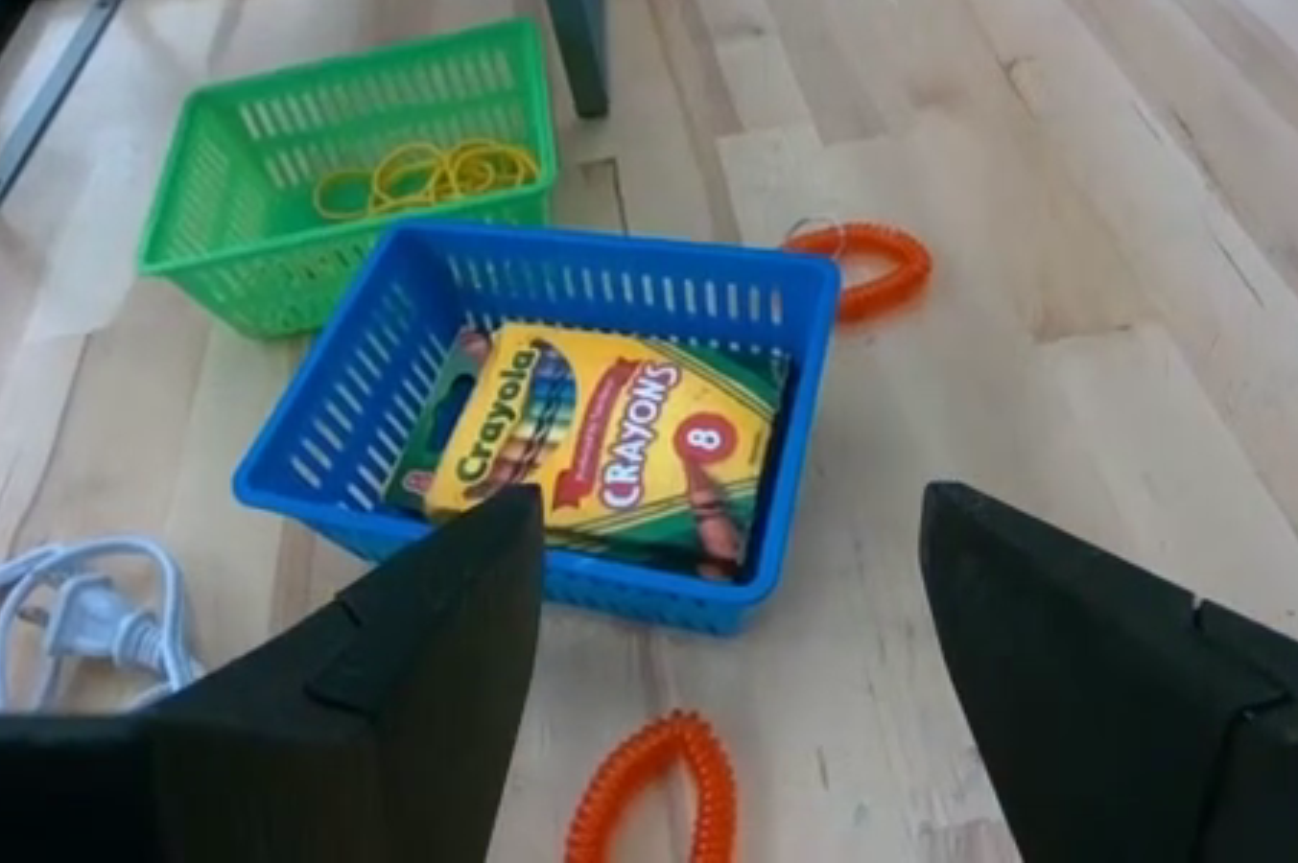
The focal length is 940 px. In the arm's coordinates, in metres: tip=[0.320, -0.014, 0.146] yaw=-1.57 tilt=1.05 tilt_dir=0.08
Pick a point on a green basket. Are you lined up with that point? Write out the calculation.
Green basket: pixel (482, 81)
Where the gripper would land if lowered vertically: (791, 839)
Error right in the picture ~ -0.103 m
Error up in the picture ~ 0.291 m
Picture right, in the arm's axes = (cos(yaw), sin(yaw)) = (cos(-1.57), sin(-1.57)) = (0.001, -1.000)
Picture up, in the arm's axes = (-sin(yaw), cos(yaw)) = (1.000, 0.001)
Move = error right * picture right + error up * picture up = -0.103 * (0.001, -1.000) + 0.291 * (1.000, 0.001) = (0.291, 0.103) m
Goal = tip + move = (0.320, -0.014) + (0.291, 0.103) = (0.611, 0.089) m
Distance to move = sqrt(0.291**2 + 0.103**2) = 0.309 m
Lined up (within 0.02 m)? 0.309 >= 0.02, so no
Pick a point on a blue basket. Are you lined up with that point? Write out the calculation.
Blue basket: pixel (456, 274)
Where the gripper would land if lowered vertically: (791, 839)
Error right in the picture ~ -0.096 m
Error up in the picture ~ 0.171 m
Picture right, in the arm's axes = (cos(yaw), sin(yaw)) = (cos(-1.57), sin(-1.57)) = (0.001, -1.000)
Picture up, in the arm's axes = (-sin(yaw), cos(yaw)) = (1.000, 0.001)
Move = error right * picture right + error up * picture up = -0.096 * (0.001, -1.000) + 0.171 * (1.000, 0.001) = (0.171, 0.096) m
Goal = tip + move = (0.320, -0.014) + (0.171, 0.096) = (0.491, 0.082) m
Distance to move = sqrt(0.171**2 + 0.096**2) = 0.196 m
Lined up (within 0.02 m)? 0.196 >= 0.02, so no
